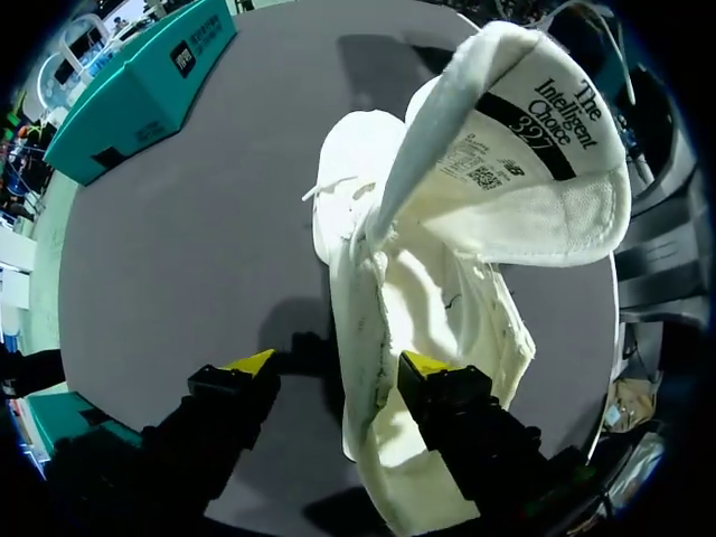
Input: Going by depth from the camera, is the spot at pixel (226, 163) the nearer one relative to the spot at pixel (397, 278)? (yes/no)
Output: no
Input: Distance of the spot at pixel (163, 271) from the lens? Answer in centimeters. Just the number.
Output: 18.4
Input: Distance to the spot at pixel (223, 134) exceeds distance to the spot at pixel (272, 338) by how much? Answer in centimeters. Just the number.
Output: 3.8
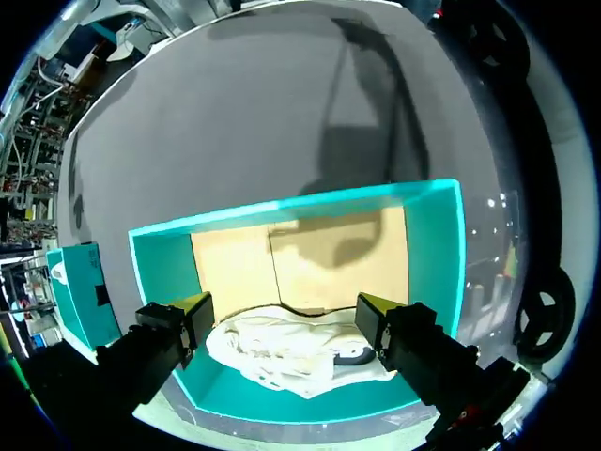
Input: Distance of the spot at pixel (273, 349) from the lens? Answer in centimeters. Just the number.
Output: 22.0
